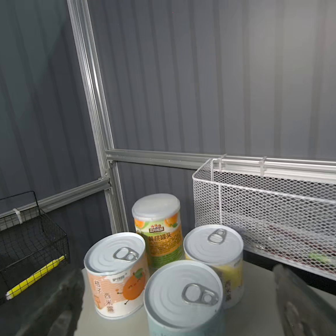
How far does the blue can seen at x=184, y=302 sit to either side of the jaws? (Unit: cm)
right 0.5
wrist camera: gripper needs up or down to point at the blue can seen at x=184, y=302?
down
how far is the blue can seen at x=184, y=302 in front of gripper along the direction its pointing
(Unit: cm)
4.3
